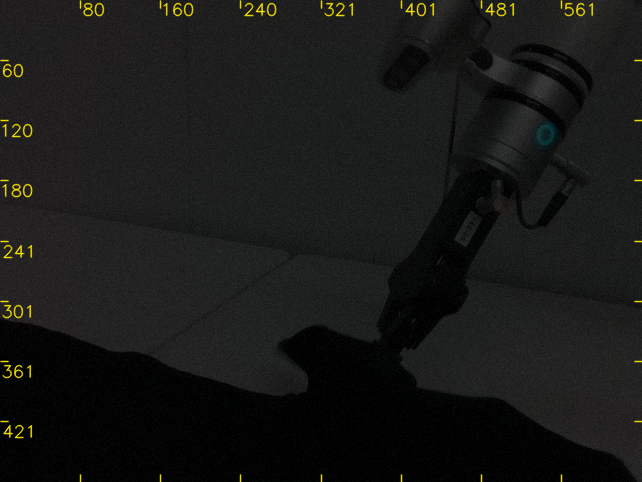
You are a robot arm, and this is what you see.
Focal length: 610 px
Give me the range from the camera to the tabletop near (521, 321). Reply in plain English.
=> 68.2 cm, roughly.
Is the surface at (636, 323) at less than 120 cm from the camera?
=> yes
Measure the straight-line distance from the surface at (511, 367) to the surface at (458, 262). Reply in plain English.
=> roughly 20.7 cm
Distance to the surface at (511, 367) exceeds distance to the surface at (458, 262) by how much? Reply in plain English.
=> Something like 15.8 cm.
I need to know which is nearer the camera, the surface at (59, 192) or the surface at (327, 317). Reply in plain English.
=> The surface at (327, 317), I think.
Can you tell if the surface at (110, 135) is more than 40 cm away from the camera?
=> yes
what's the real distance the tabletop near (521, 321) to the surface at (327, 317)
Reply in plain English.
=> approx 21.7 cm
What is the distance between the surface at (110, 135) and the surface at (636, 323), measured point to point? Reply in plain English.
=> I'd say 77.0 cm.
